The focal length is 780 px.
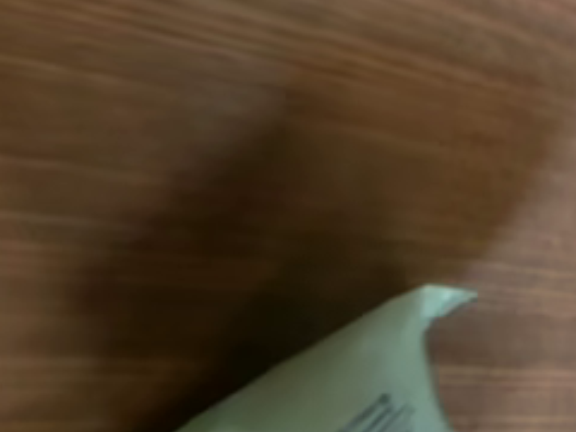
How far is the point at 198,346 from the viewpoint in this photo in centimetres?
14.7

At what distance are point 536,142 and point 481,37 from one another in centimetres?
3.2

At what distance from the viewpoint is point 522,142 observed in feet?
0.60

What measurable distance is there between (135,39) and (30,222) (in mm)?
34

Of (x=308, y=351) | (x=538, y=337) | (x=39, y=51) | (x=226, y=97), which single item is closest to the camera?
(x=39, y=51)

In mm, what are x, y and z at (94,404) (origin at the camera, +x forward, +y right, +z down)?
(137, -35, 34)

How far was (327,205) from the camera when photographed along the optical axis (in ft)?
0.51

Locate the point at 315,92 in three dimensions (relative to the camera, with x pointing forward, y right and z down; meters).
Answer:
(0.147, 0.004, -0.023)

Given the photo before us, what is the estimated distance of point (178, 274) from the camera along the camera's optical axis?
14.0 cm

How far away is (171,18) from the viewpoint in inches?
4.97

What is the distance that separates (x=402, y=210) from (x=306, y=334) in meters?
0.03

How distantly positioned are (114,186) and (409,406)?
6.8 centimetres

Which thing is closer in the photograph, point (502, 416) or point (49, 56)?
point (49, 56)

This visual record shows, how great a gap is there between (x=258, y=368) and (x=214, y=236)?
31mm

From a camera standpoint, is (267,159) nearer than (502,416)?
Yes

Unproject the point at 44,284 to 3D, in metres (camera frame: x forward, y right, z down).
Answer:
(0.125, -0.040, 0.011)

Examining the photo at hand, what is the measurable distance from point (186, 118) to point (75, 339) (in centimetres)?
4.3

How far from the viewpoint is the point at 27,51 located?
11.3 cm

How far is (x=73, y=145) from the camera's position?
0.12 meters

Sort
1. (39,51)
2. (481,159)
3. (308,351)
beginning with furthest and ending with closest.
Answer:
(481,159) > (308,351) > (39,51)

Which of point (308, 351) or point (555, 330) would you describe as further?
point (555, 330)

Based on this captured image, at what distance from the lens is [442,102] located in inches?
6.58

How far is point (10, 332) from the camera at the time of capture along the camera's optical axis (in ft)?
0.41
